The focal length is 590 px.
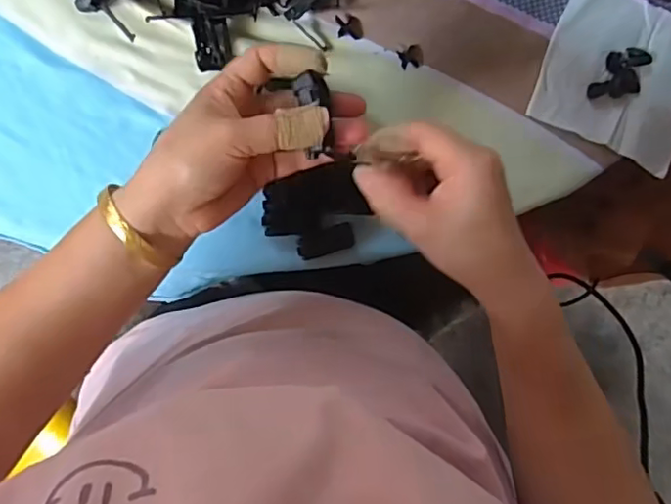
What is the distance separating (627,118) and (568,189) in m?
0.082

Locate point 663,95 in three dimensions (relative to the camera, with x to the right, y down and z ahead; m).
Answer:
(0.303, -0.145, 0.528)

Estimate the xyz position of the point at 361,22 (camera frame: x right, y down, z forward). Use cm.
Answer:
(2.3, -19.8, 49.5)

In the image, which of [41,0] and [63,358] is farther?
[41,0]

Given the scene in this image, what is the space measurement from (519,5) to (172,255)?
38.1 cm

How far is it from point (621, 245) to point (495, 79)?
48.9 centimetres

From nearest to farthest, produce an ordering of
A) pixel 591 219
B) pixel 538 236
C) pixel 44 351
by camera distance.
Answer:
pixel 44 351, pixel 591 219, pixel 538 236

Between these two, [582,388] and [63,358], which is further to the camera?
[582,388]

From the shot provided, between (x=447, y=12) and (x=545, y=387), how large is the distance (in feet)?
1.079

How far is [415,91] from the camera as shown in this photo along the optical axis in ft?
1.635

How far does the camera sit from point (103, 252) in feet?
1.017

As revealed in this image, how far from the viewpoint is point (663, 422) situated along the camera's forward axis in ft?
4.875

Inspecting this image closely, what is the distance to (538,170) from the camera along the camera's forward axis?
1.742 ft

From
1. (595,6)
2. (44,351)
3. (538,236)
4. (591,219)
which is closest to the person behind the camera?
(44,351)

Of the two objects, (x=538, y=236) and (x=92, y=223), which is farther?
(x=538, y=236)

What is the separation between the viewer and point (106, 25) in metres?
0.468

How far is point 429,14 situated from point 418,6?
1.2cm

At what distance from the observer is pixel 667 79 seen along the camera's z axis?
52.7 cm

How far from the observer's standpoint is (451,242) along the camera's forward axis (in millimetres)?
322

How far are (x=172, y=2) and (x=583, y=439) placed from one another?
0.429 m

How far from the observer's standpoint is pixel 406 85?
19.49 inches

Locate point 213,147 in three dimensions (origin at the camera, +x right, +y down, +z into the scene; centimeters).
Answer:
(-6.2, -5.4, 30.1)

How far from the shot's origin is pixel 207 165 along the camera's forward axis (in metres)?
0.303
